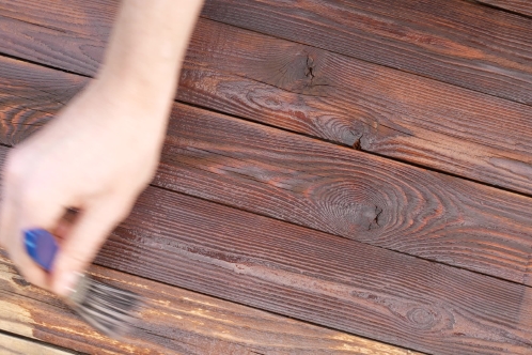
What depth does the camera see the paint brush seen at column 89, row 291 at? 24.4 in.
